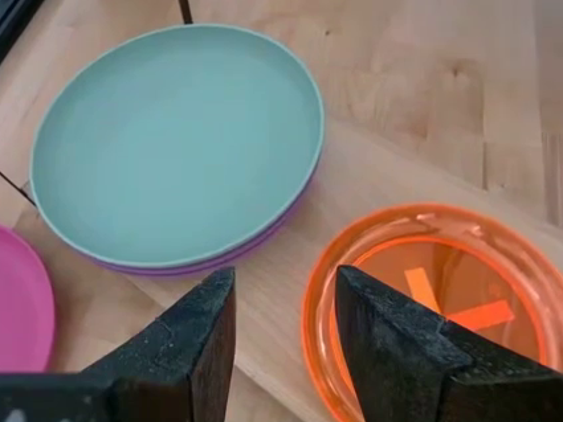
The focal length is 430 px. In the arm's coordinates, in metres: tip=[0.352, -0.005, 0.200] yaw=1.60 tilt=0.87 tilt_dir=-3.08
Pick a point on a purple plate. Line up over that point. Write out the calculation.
Purple plate: at (248, 245)
Where the gripper would land: (280, 385)
Gap right in the picture ≈ -0.016 m
Gap up in the picture ≈ 0.070 m
Picture right, in the arm's axes = (cos(yaw), sin(yaw)) = (cos(1.60), sin(1.60)) = (-0.029, 1.000)
Picture up, in the arm's axes = (-sin(yaw), cos(yaw)) = (-1.000, -0.029)
Move = gap right × picture right + gap up × picture up = -0.016 × (-0.029, 1.000) + 0.070 × (-1.000, -0.029) = (-0.070, -0.018) m
Goal = tip + move = (0.352, -0.005) + (-0.070, -0.018) = (0.282, -0.023) m
Length of the move = √((-0.070)² + (-0.018)²) = 0.072 m
Lined up to begin with (within 0.02 m)? 0.072 ≥ 0.02, so no
